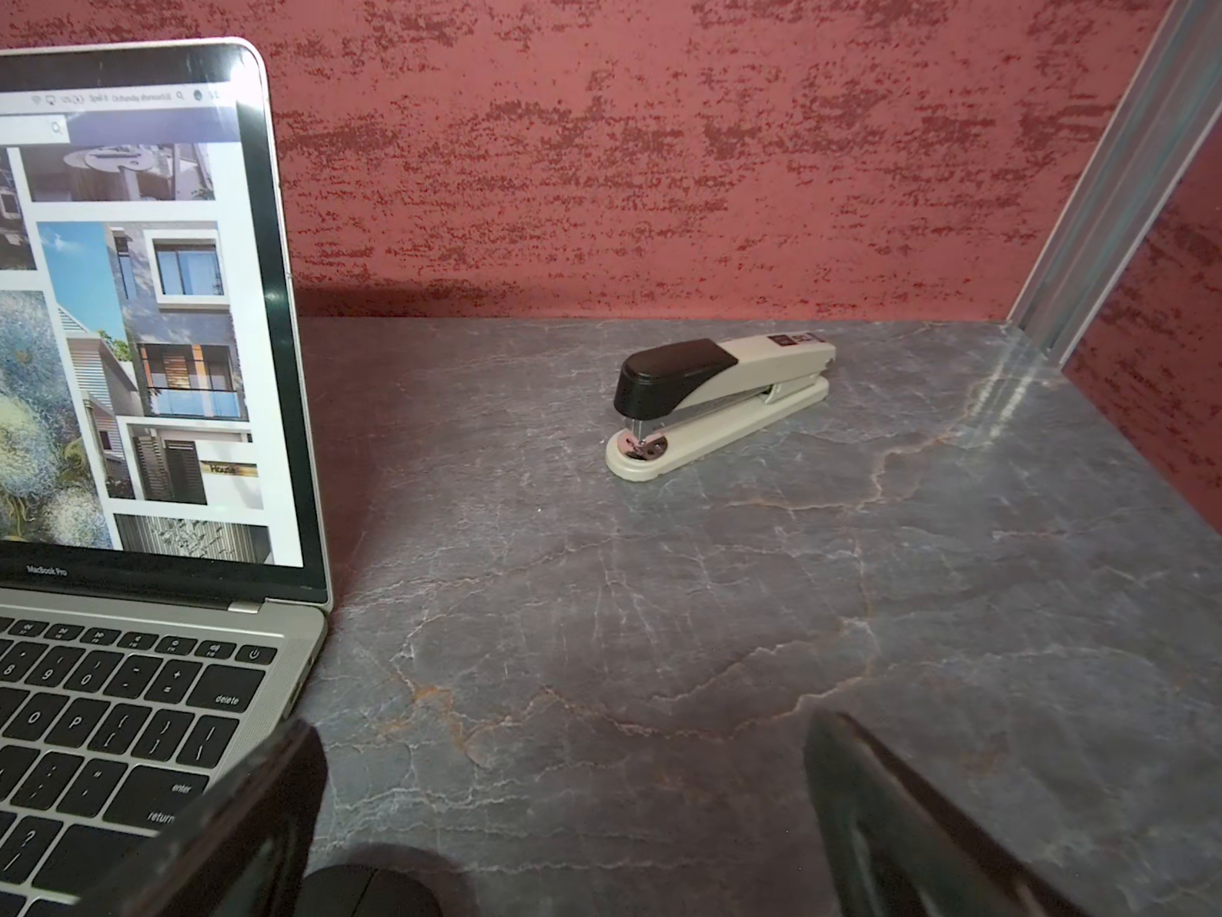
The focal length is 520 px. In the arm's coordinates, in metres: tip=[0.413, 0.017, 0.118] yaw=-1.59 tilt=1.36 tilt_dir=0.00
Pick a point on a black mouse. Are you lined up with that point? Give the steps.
Black mouse: pixel (344, 893)
Going straight down, the gripper lands at: (585, 907)
Offset right in the image ≈ -0.072 m
Offset up in the image ≈ 0.001 m
Image right, in the arm's axes = (cos(yaw), sin(yaw)) = (cos(-1.59), sin(-1.59)) = (-0.019, -1.000)
Image up, in the arm's axes = (-sin(yaw), cos(yaw)) = (1.000, -0.019)
Move = offset right · image right + offset up · image up = -0.072 · (-0.019, -1.000) + 0.001 · (1.000, -0.019) = (0.002, 0.072) m
Target = tip + move = (0.413, 0.017) + (0.002, 0.072) = (0.415, 0.089) m
Distance to move = √(0.002² + 0.072²) = 0.072 m
Lined up (within 0.02 m)? 0.072 ≥ 0.02, so no
